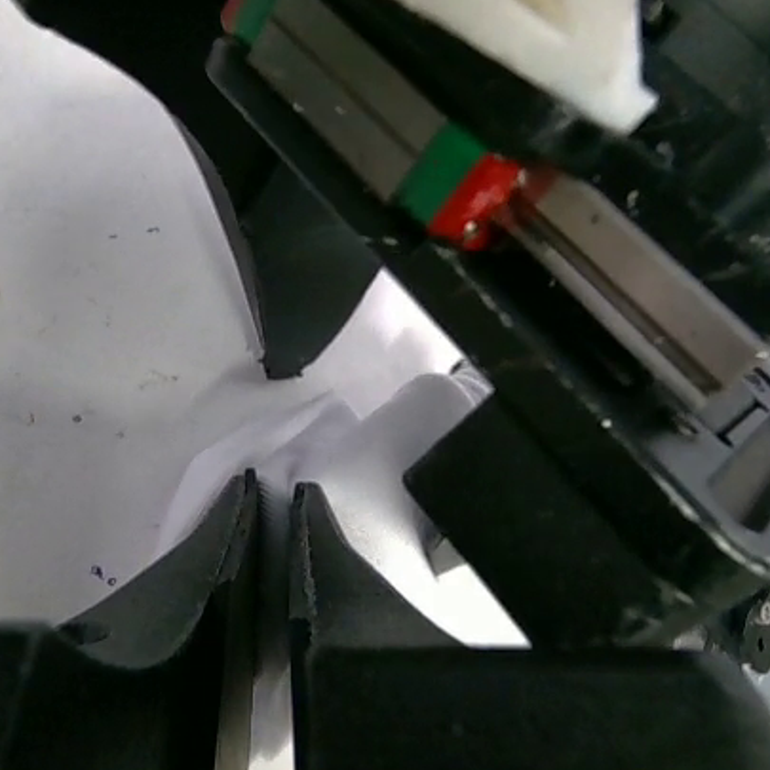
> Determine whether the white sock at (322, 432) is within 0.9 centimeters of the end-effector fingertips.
no
